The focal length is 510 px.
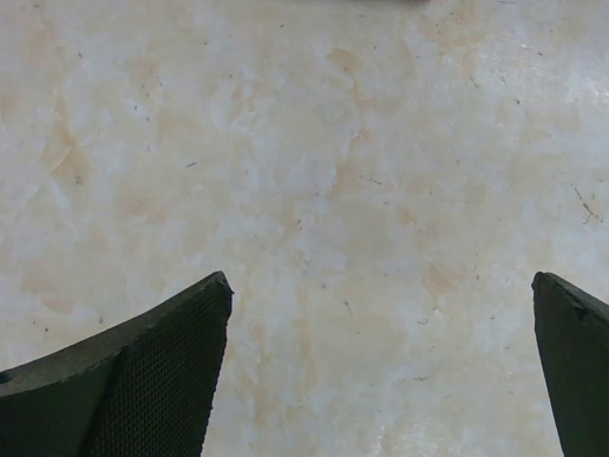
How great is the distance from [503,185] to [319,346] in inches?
6.50

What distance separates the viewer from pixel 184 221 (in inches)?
14.56

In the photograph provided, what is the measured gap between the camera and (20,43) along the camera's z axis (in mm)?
390

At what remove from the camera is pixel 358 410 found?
351 mm

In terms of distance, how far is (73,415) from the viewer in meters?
0.079

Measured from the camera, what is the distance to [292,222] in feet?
1.155

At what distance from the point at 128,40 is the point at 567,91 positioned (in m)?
0.300

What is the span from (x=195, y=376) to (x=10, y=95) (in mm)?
350

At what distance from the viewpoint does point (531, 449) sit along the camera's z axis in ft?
1.068

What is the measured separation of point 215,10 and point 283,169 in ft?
0.388

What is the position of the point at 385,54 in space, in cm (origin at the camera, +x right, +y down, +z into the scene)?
(5.4, -11.5, 33.2)

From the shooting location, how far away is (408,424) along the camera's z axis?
0.343 metres

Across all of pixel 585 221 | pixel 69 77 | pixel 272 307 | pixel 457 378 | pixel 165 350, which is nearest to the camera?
pixel 165 350

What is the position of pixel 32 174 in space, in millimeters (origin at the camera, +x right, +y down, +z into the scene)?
(-191, -39, 394)

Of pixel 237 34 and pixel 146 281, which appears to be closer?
pixel 237 34

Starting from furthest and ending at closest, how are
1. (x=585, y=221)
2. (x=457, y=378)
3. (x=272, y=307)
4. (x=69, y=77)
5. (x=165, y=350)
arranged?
(x=69, y=77)
(x=272, y=307)
(x=457, y=378)
(x=585, y=221)
(x=165, y=350)

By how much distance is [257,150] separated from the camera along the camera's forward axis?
35.5 centimetres

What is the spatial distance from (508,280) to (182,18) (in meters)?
0.284

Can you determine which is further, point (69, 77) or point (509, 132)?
point (69, 77)

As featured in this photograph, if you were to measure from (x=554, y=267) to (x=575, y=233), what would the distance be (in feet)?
0.087

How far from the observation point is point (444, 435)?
1.110 feet

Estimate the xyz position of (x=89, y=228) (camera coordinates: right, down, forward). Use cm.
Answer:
(-15.0, 0.0, 38.6)
